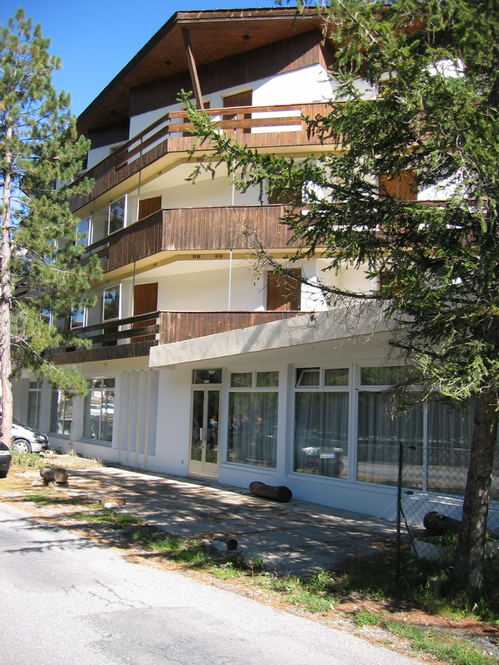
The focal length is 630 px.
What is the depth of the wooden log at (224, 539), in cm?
910.9
